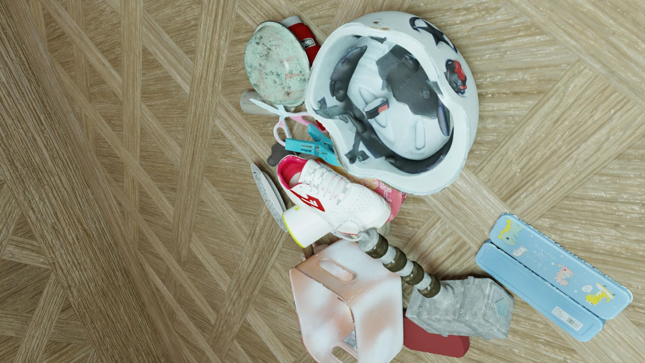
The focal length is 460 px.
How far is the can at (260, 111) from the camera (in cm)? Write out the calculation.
Edge pixels: (245, 90), (291, 111)
True span across the view ≈ 11.0 cm
Span in pixels = √((291 - 245)² + (111 - 90)²) = 51 px
Distance from the camera = focal length · true span / span in pixels = 460 · 11.0 / 51 = 99.2 cm
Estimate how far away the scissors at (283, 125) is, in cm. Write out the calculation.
Edge pixels: (252, 98), (288, 138)
True span across the view ≈ 11.1 cm
Span in pixels = √((288 - 252)² + (138 - 98)²) = 54 px
Distance from the camera = focal length · true span / span in pixels = 460 · 11.1 / 54 = 94.6 cm
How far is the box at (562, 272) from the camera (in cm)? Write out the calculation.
Edge pixels: (490, 231), (618, 314)
True span across the view ≈ 23.8 cm
Span in pixels = √((618 - 490)² + (314 - 231)²) = 153 px
Distance from the camera = focal length · true span / span in pixels = 460 · 23.8 / 153 = 71.6 cm
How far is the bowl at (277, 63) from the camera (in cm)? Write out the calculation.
Edge pixels: (275, 21), (275, 105)
True span across the view ≈ 14.7 cm
Span in pixels = 105 - 21 = 84 px
Distance from the camera = focal length · true span / span in pixels = 460 · 14.7 / 84 = 80.5 cm
